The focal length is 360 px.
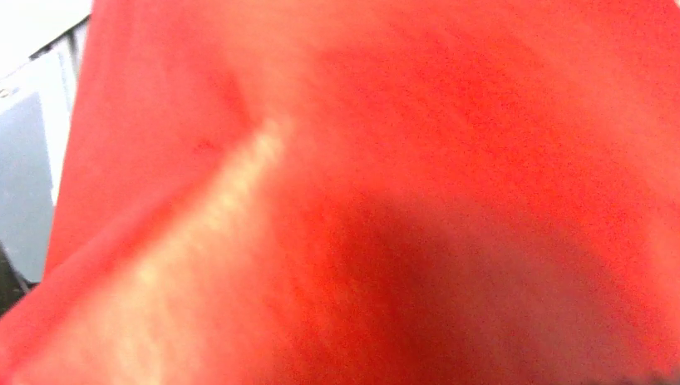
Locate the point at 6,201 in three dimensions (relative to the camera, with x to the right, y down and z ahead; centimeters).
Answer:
(-30.1, 0.8, 32.3)

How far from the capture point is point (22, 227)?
1.014 feet

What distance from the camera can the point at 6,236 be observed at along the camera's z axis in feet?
1.02

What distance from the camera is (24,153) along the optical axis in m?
0.33

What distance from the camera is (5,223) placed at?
0.32 m

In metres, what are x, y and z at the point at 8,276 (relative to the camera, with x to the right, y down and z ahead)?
(-0.159, 0.040, 0.172)

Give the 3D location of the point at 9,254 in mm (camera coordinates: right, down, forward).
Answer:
(-282, 53, 306)

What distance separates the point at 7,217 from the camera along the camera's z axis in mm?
318

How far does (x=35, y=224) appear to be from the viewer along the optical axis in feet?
1.00

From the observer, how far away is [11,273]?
0.18 m

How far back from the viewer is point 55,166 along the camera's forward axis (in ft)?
1.03

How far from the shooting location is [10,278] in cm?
17.1
